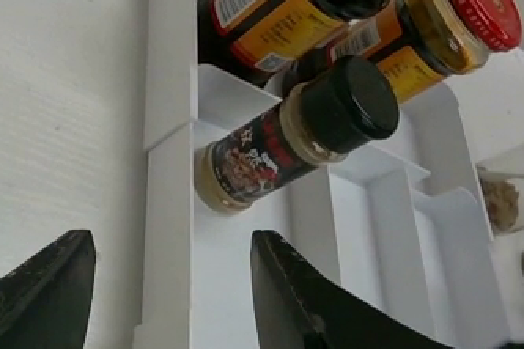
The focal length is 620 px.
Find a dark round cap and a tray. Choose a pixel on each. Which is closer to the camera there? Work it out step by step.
Dark round cap: pixel (350, 110), depth: about 25.3 cm
Tray: pixel (392, 222), depth: about 40.4 cm
Compare the depths: 25.3 < 40.4
Answer: dark round cap
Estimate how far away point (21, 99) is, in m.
0.287
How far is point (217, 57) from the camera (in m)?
0.329
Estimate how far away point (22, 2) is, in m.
0.310
